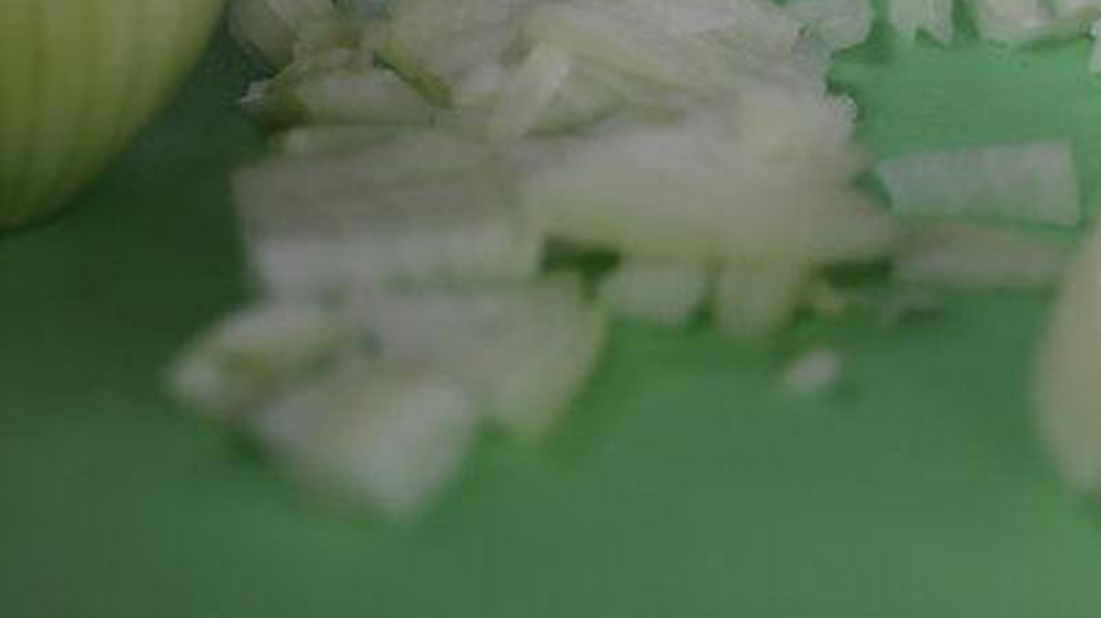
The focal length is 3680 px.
[request] Teleop here, how wide is the onion piece seen at 704,199 so I can set the jaws?
[reply] 0.019 m
[request] What's the span of the onion piece seen at 704,199 along its longest direction?
[reply] 0.052 m
